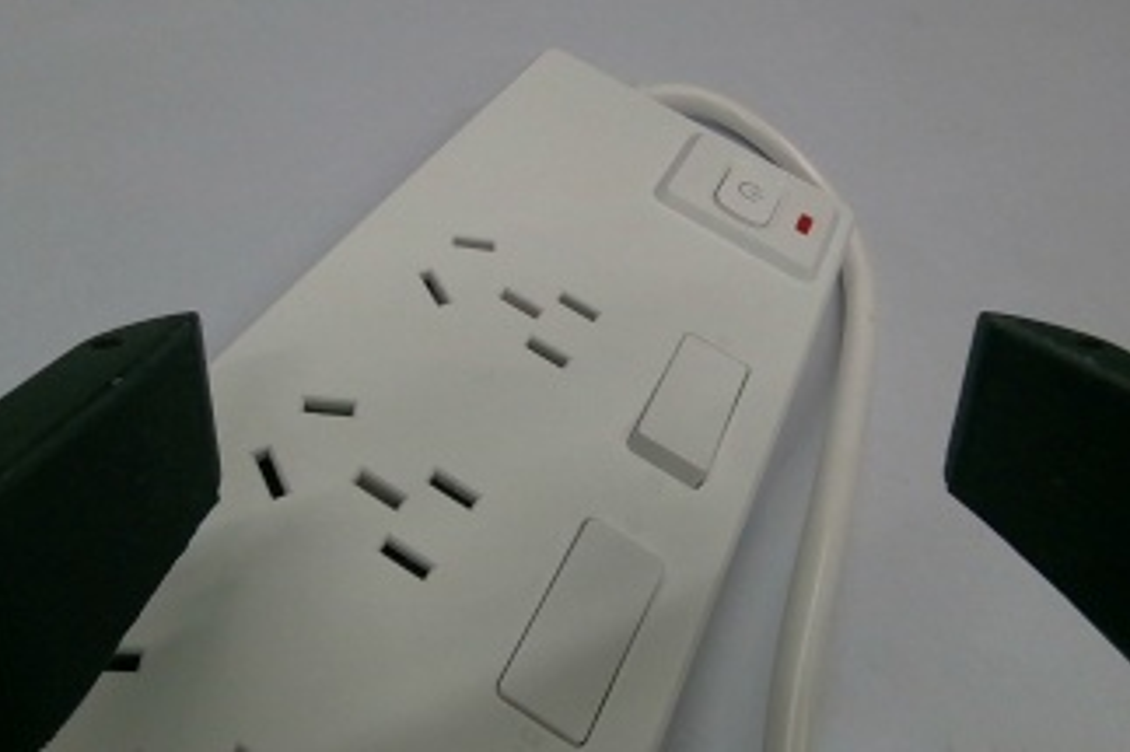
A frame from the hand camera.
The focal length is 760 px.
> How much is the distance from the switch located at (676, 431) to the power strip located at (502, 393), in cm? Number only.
3.1
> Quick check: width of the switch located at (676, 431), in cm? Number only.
1.4
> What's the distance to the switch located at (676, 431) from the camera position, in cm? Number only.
13.2
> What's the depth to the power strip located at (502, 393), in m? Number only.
0.128
